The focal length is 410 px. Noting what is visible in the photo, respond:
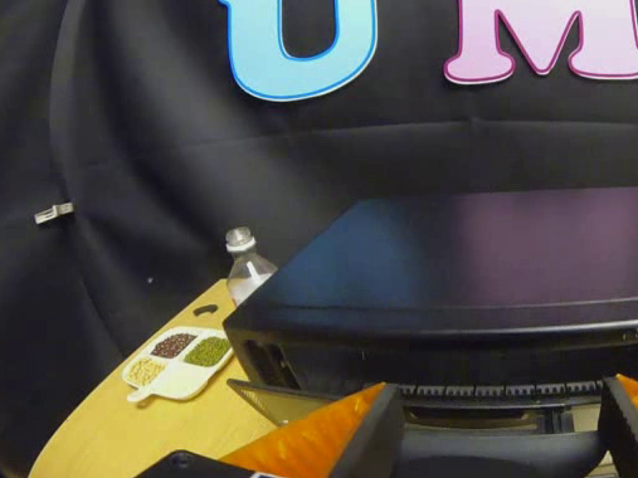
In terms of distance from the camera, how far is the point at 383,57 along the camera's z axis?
0.61 m

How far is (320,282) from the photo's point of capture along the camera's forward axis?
24.4 cm

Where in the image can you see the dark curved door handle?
[490, 466]

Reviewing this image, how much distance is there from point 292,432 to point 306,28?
0.71 m

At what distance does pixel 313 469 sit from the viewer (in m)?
0.10

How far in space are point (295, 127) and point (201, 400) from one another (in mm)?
512

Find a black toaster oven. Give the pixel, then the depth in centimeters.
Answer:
[527, 284], 18.4 centimeters

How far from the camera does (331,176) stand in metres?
0.72

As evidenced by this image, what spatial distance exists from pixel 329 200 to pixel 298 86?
0.24 m

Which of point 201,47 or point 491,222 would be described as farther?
point 201,47

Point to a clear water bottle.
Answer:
(247, 262)

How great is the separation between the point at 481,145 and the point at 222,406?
0.57 meters

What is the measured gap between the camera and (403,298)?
20.5 cm

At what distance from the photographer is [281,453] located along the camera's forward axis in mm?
105

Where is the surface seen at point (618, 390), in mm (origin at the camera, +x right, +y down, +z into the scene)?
(92, 61, 101)

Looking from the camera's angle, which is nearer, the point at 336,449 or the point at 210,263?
the point at 336,449

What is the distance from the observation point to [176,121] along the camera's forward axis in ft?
2.54

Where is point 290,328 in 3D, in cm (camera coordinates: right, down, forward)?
(-1.7, 5.1, 20.6)

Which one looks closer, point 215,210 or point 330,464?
point 330,464

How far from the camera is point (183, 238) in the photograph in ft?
2.79
